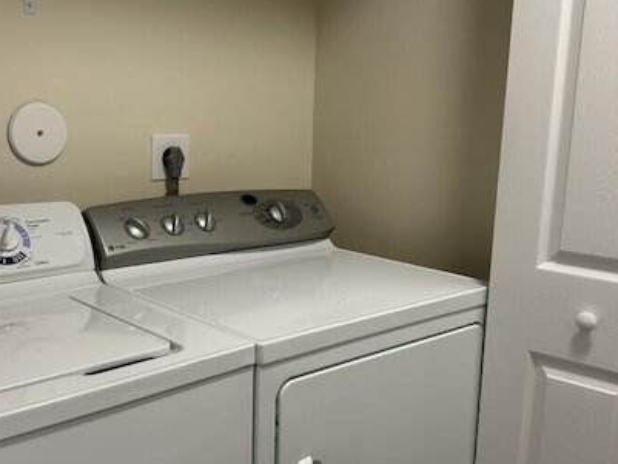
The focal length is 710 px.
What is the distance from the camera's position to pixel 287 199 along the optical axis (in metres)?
1.91

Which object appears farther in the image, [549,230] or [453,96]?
[453,96]

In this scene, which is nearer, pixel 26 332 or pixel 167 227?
pixel 26 332

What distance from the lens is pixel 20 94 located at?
1538mm

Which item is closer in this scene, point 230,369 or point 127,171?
point 230,369

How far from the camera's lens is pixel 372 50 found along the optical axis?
6.65 ft

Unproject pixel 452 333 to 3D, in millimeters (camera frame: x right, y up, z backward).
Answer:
(309, -220, -1549)

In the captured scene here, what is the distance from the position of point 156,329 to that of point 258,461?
0.91 ft

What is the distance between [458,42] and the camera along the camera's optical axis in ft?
6.05

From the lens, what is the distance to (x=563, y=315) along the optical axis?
152 cm

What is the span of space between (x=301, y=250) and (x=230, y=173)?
310 mm

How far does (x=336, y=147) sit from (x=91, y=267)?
0.93 meters

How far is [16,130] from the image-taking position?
1526 mm

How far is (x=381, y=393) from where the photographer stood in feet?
4.54

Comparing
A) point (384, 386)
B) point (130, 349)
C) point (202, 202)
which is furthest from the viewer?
point (202, 202)

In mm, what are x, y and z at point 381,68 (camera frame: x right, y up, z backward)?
(202, 457, -2009)

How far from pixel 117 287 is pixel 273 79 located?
868 millimetres

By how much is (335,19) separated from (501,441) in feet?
4.12

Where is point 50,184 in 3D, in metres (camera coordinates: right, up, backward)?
(-0.59, 0.11, -1.62)

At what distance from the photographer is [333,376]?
1.28m

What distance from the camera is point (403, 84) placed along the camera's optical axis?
1967 mm

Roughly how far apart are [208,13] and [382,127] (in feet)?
1.87

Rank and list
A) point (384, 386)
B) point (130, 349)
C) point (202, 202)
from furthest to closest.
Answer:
1. point (202, 202)
2. point (384, 386)
3. point (130, 349)
